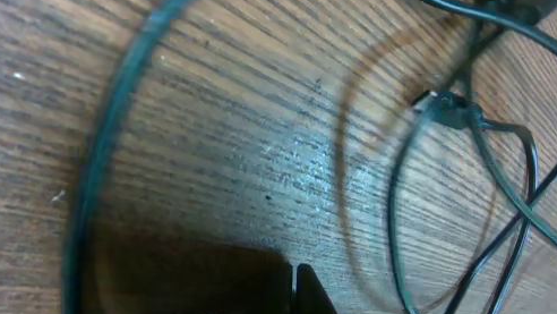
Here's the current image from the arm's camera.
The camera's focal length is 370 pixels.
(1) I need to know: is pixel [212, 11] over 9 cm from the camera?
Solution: no
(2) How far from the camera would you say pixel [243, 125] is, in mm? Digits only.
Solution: 82
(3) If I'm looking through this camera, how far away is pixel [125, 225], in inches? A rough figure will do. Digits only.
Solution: 3
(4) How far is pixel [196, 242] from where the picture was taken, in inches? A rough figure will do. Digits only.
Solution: 3
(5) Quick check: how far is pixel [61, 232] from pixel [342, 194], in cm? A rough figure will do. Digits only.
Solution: 7
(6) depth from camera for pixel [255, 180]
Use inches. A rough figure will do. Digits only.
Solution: 3
